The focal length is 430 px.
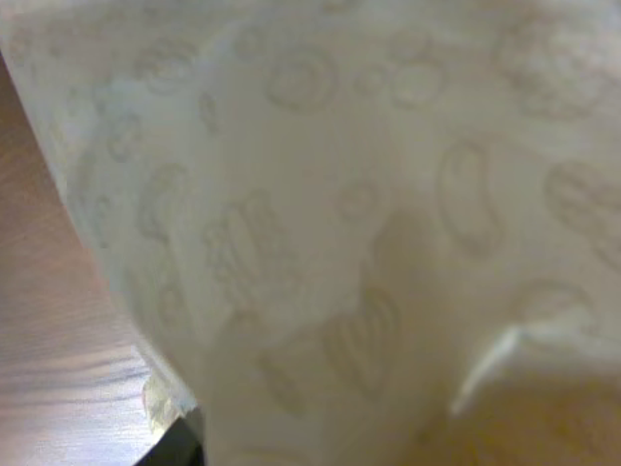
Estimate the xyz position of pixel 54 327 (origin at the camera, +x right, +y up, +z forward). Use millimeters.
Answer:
(-110, -41, 187)

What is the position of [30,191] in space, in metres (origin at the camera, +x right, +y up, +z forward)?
(-0.098, 0.014, 0.152)

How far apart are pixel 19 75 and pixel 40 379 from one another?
15.1 cm

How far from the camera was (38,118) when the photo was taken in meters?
0.134

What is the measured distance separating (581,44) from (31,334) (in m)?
0.226

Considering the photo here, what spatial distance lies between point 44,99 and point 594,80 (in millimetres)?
144

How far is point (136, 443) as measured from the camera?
0.212 metres

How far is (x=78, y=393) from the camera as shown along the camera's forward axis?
0.207 meters

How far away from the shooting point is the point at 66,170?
137 mm

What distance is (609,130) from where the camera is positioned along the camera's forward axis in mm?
85

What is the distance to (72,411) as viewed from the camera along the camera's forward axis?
0.217 m

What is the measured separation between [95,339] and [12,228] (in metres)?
0.054

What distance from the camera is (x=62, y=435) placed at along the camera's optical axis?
23.3 cm

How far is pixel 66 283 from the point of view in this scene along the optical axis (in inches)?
6.69

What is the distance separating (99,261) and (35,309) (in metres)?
0.064

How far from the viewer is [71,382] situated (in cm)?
20.4

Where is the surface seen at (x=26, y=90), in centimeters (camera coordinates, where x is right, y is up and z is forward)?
(-8.6, 4.3, 13.1)
